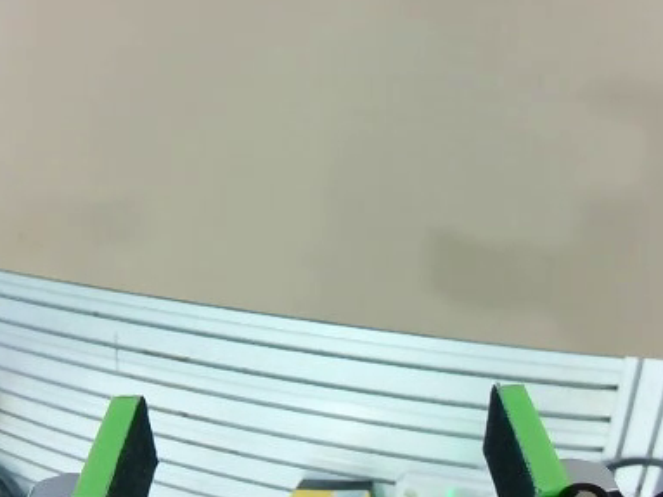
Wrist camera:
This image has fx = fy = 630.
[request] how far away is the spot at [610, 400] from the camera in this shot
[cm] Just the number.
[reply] 49.6
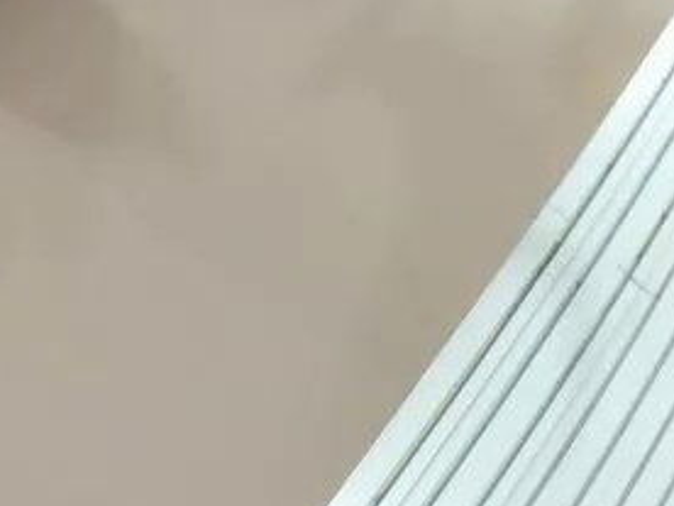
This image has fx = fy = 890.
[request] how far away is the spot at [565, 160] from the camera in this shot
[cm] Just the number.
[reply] 52.1
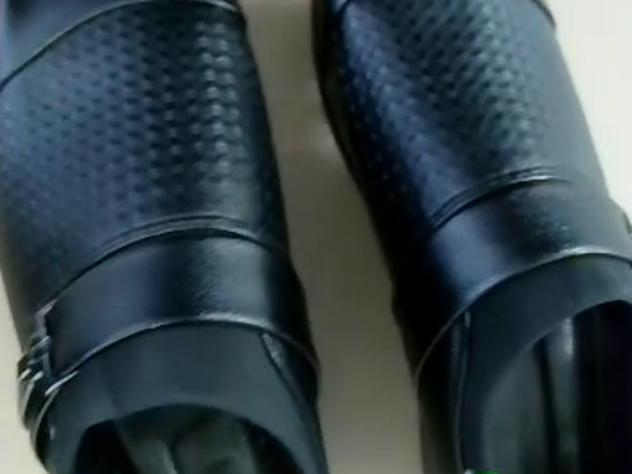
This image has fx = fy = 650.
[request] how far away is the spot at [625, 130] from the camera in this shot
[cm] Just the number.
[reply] 24.8
